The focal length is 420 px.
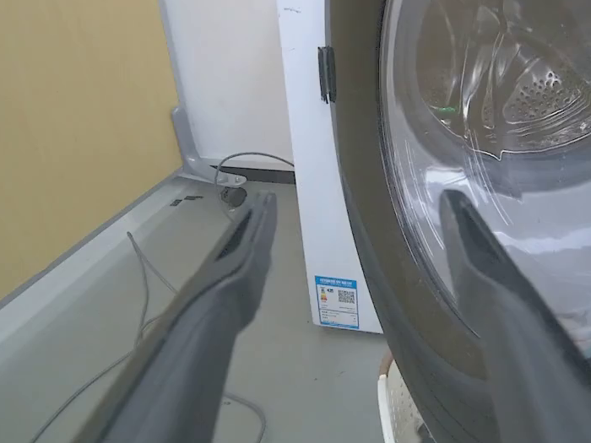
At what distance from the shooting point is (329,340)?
75.2 centimetres

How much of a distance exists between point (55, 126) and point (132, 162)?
0.731 feet

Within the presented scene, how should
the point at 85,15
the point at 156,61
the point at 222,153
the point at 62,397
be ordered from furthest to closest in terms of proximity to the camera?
1. the point at 222,153
2. the point at 156,61
3. the point at 85,15
4. the point at 62,397

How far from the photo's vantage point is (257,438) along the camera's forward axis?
633 millimetres

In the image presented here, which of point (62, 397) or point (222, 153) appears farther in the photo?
point (222, 153)

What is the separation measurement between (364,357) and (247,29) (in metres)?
0.811

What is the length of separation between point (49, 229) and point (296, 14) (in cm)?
72.4

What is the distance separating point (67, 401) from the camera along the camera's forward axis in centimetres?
74.6

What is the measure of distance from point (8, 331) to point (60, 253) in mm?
167

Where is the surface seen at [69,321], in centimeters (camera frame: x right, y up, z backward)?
(-44.2, -19.4, -90.9)

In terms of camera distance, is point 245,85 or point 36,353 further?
point 245,85

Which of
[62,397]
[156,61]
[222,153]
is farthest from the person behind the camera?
[222,153]

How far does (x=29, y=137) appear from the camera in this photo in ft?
2.757

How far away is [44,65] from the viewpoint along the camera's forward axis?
82.9 cm

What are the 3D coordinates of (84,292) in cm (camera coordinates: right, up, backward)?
(-44.9, -14.9, -97.9)

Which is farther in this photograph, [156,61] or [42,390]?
[156,61]

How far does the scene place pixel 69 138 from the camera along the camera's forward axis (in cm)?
91.7

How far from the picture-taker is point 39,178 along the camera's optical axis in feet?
2.875

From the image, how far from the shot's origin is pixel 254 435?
25.11 inches

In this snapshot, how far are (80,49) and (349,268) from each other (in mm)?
721

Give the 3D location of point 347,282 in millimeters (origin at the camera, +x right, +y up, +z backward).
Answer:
(81, -96, -658)

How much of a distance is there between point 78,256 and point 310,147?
0.696 m

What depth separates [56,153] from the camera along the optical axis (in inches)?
35.22
